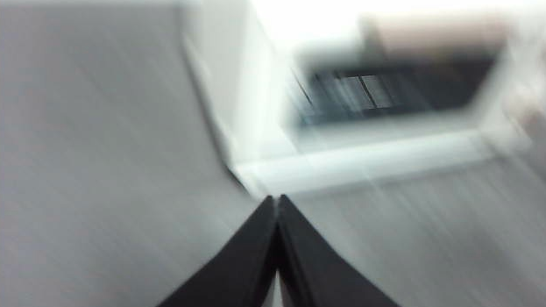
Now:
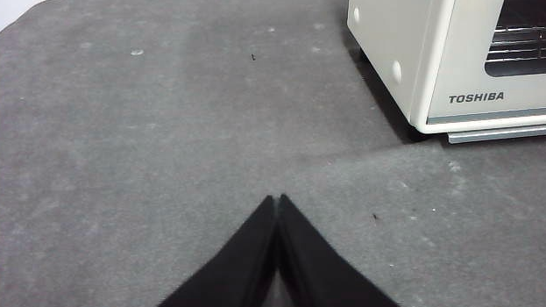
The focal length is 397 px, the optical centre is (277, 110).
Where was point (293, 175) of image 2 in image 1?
[145, 240]
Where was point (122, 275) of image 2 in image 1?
out of view
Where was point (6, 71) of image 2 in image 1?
out of view
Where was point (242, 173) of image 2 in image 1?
[97, 242]
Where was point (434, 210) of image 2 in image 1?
hidden
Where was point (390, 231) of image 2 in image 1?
hidden
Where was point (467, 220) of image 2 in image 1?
hidden
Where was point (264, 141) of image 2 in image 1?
[120, 206]
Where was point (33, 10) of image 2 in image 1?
out of view
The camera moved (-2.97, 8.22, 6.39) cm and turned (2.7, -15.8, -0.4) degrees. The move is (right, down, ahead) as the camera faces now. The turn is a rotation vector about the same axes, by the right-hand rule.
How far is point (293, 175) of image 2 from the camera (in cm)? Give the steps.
Match in image 1: (145, 240)
Lens distortion: small
Corrected for the turn = (145, 240) rotated by (-2.7, 15.8, 0.4) degrees = (257, 253)
Disparity in y = 253 − 175 = 78 px
Pixels from centre = 253 − 110 = 143 px
Depth = (focal length × move down − pixels from centre × move ahead) / disparity = (397 × 8.22 − 143 × 6.39) / 78 = (3263.34 − 913.77) / 78 = 2349.57 / 78 = 30.1 cm
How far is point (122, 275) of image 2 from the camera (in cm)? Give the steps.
Match in image 1: out of view, so can't triangulate
Depth by eye ≈ 23.6 cm
